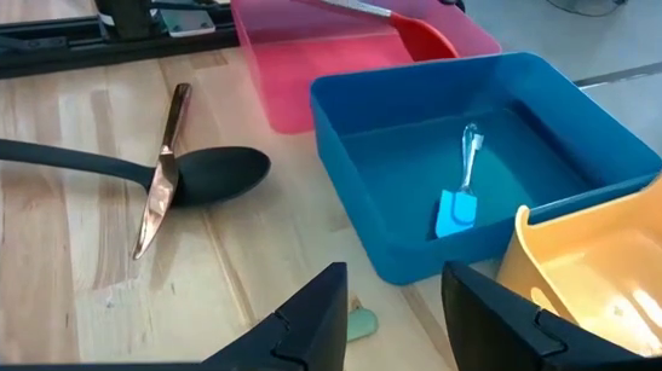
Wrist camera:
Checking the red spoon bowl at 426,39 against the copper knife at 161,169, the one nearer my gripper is the copper knife.
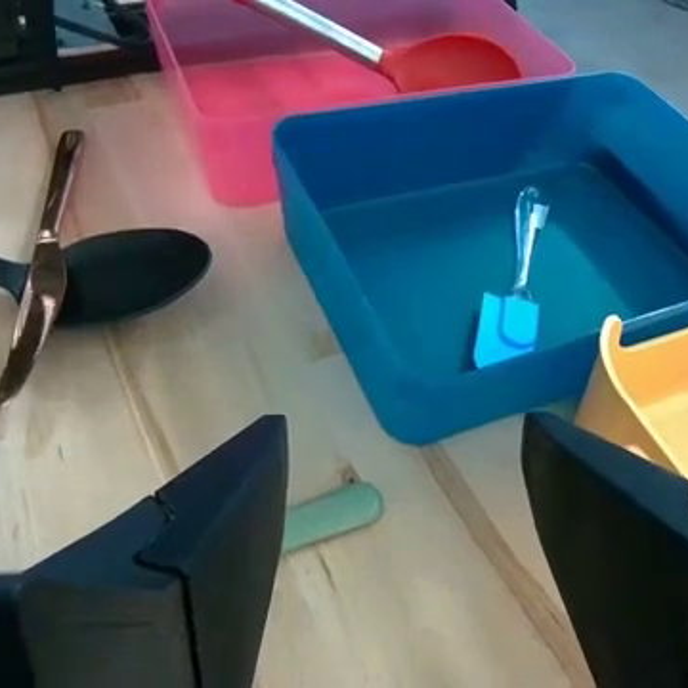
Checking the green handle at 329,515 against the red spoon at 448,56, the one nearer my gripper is the green handle.
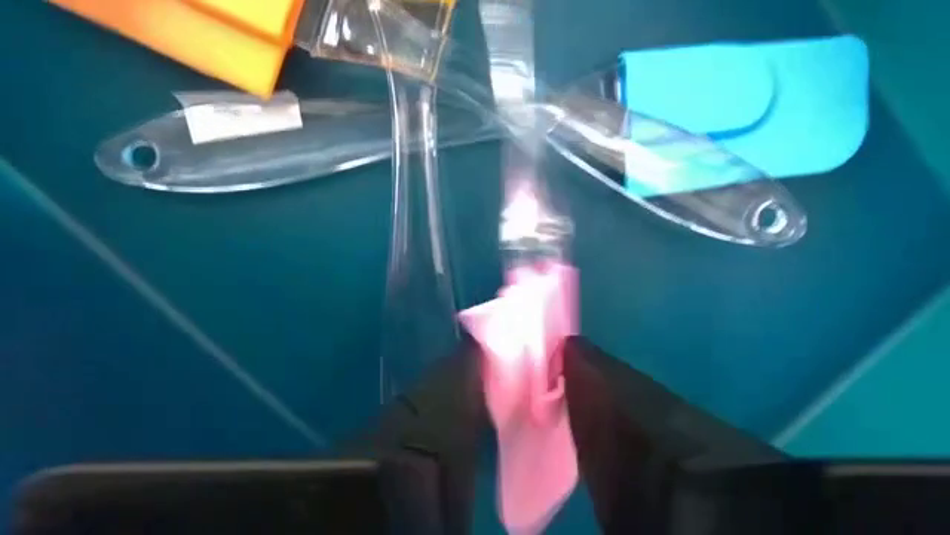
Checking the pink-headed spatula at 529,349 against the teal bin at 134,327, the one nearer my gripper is the pink-headed spatula.
